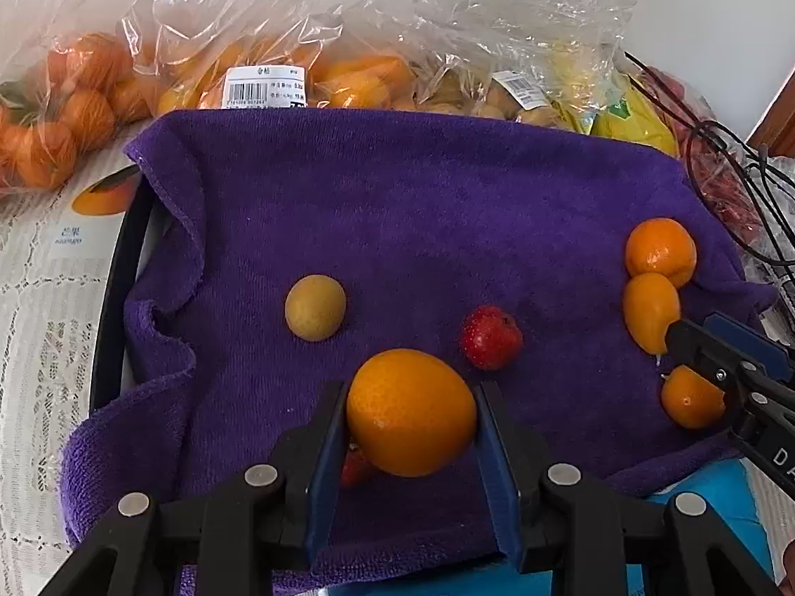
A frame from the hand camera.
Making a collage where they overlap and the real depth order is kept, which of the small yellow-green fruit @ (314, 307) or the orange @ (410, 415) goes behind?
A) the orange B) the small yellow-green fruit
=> B) the small yellow-green fruit
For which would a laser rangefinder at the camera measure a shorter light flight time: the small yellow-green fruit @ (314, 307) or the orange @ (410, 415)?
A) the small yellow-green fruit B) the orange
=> B) the orange
